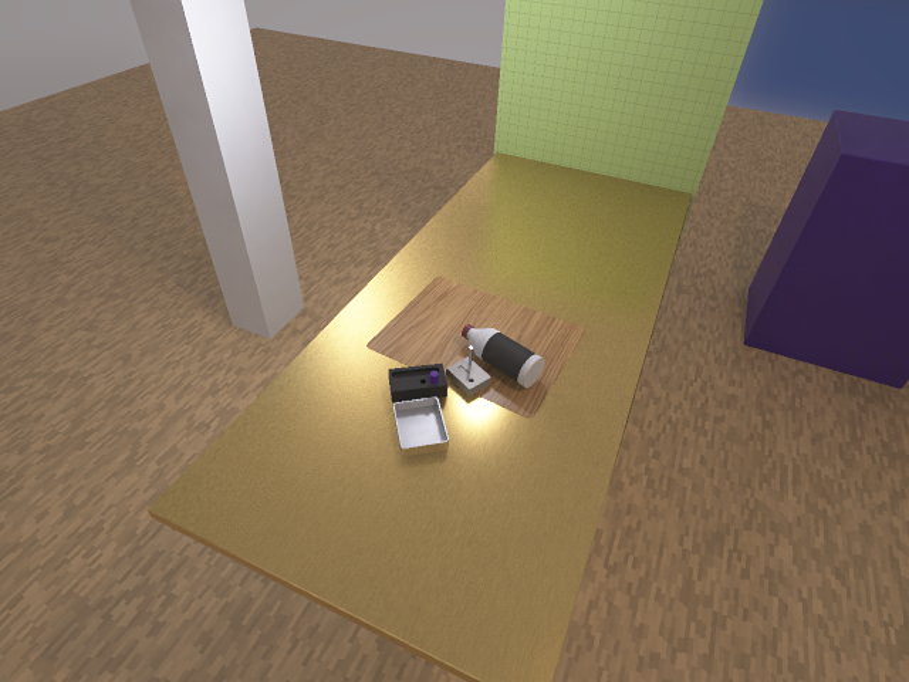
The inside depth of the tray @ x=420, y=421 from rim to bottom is 2.0 centimetres.
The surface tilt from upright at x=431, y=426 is 90°.
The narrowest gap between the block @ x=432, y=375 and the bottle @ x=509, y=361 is 7.5 centimetres.
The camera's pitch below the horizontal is 42°.
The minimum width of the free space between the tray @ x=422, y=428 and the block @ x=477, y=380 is 6.3 centimetres.
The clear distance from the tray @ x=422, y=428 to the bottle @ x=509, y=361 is 13.8 centimetres.
